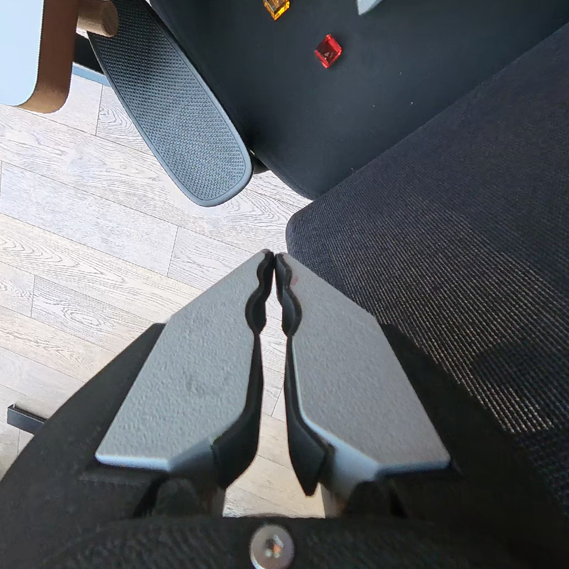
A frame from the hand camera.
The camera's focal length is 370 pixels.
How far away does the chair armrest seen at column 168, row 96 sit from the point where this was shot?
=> Depth: 40 cm.
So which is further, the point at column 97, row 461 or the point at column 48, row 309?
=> The point at column 48, row 309 sits farther back.
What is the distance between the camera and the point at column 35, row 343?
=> 130 cm or so.
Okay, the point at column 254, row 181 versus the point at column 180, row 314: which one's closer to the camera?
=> The point at column 180, row 314, by the look of it.
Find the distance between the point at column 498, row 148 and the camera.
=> Roughly 23 cm.
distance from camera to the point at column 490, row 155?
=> 23 cm or so.
